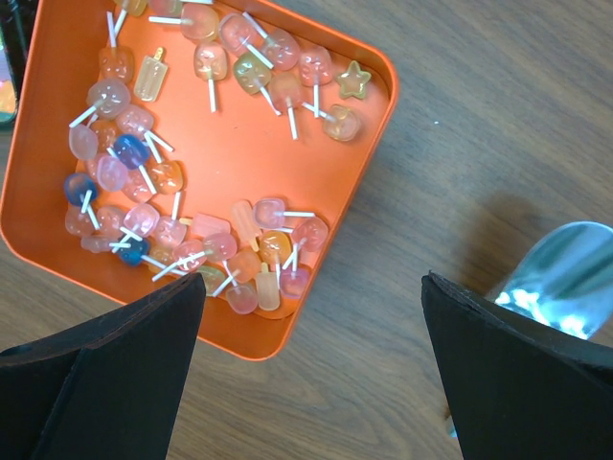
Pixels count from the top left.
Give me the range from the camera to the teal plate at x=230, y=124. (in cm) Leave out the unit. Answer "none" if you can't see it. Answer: none
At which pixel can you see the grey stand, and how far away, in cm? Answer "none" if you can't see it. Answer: none
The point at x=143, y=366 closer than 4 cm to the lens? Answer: No.
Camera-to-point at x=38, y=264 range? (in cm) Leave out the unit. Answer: 23
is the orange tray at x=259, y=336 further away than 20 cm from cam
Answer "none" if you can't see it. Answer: Yes.
